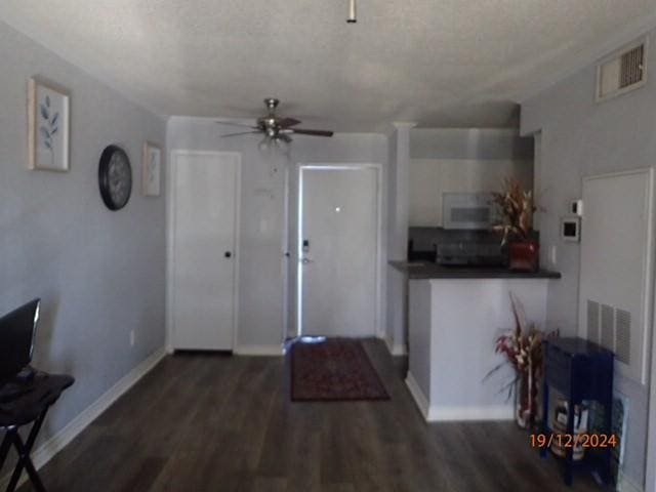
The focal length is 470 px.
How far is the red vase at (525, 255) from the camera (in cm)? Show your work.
Endpoints: (523, 240), (523, 271)
Real size ~ 20.6 cm
Size in pixels = 271 - 240 = 31 px
Distance = focal length * real size / size in pixels = 470 * 20.6 / 31 = 312.3 cm
